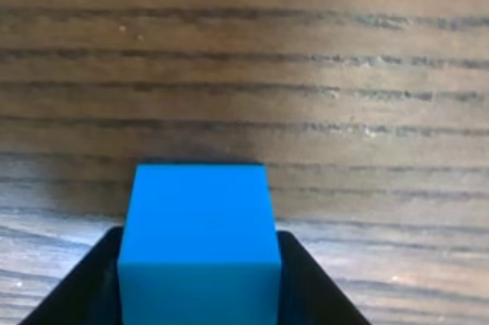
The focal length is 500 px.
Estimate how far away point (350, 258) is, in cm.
11.2
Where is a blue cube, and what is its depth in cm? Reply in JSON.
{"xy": [199, 250], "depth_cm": 7.8}
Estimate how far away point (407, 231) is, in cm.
10.9
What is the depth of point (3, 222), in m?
0.106
